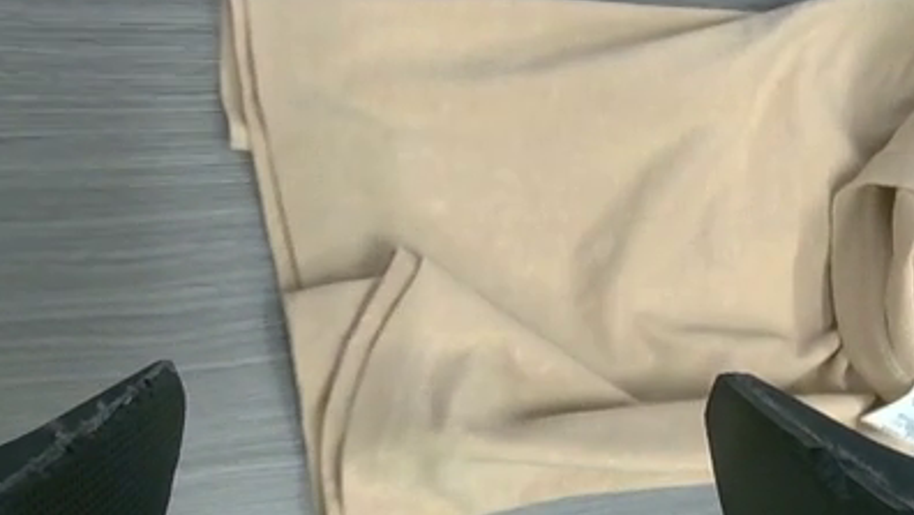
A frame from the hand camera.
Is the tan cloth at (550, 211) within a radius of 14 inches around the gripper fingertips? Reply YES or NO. YES
